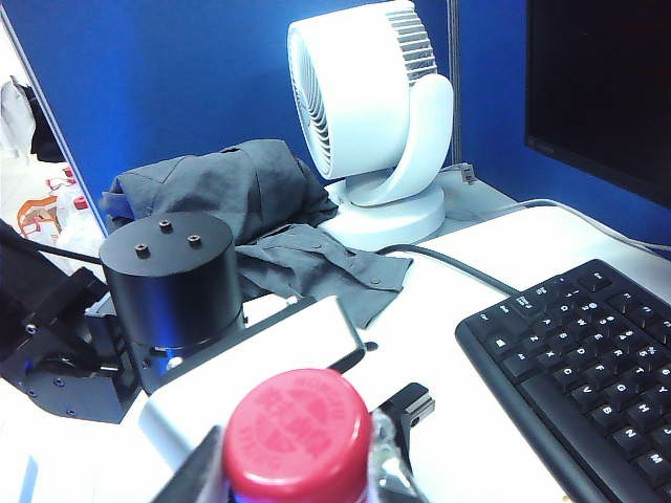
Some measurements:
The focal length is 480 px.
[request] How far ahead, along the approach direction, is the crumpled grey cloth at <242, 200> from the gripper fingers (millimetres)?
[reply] 404 millimetres
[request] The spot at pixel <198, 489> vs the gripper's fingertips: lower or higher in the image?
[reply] lower
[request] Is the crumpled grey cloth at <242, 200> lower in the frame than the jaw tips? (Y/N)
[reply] N
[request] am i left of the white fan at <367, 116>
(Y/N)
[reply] Y
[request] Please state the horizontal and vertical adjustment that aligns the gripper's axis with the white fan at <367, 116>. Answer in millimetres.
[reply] right by 27 millimetres, then down by 62 millimetres
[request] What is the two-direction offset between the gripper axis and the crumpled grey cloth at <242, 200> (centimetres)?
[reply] left by 10.7 centimetres, then down by 14.2 centimetres
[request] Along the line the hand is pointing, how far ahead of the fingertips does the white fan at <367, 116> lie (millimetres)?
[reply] 445 millimetres
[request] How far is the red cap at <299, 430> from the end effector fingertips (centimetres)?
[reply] 0.6 centimetres
